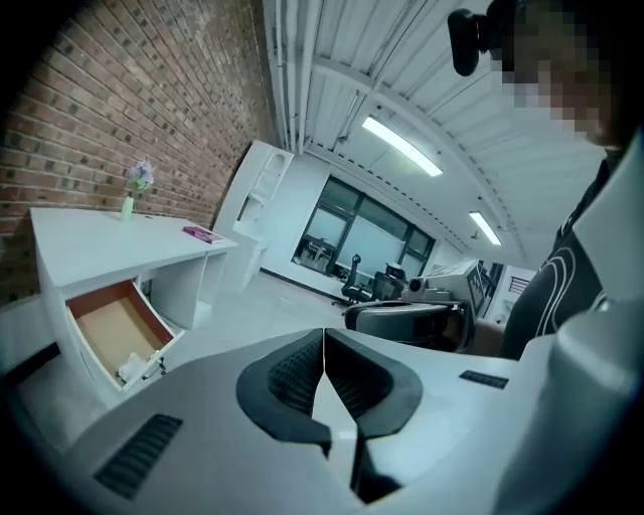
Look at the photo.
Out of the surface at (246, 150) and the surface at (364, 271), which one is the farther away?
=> Given the surface at (246, 150) and the surface at (364, 271), the farther one from the lens is the surface at (364, 271).
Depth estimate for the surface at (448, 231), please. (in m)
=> The surface at (448, 231) is at a depth of 3.70 metres.
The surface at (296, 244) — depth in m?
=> The surface at (296, 244) sits 3.11 metres from the camera.
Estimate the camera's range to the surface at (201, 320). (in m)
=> From where the picture was taken, the surface at (201, 320) is about 1.12 metres away.
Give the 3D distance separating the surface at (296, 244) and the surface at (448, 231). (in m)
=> The distance of the surface at (296, 244) from the surface at (448, 231) is about 4.30 metres.
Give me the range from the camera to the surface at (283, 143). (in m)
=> Measured from the camera, the surface at (283, 143) is 2.61 metres away.
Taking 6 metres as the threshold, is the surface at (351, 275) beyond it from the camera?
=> No
